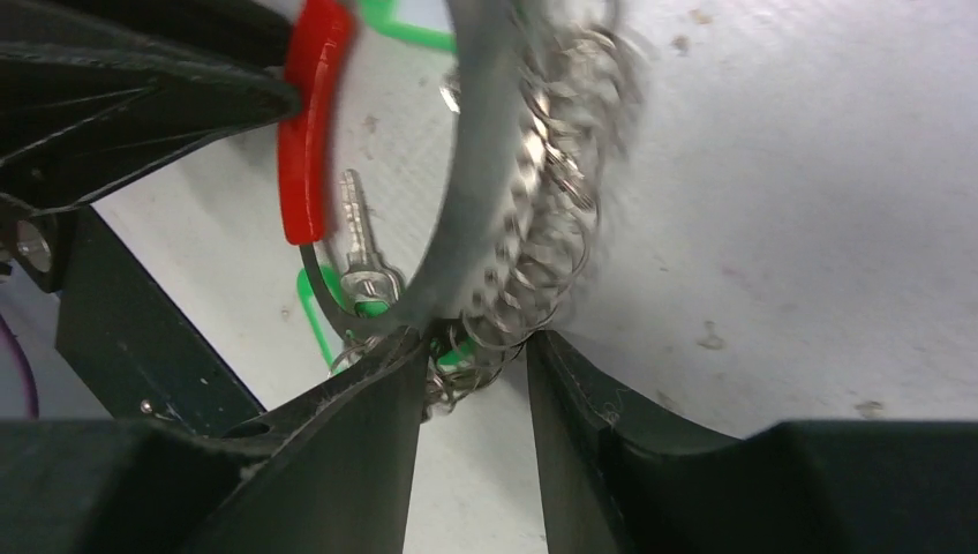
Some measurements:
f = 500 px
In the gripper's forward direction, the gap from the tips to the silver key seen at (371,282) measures 1.1in.
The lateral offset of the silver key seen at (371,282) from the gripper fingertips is 1.4in to the left.
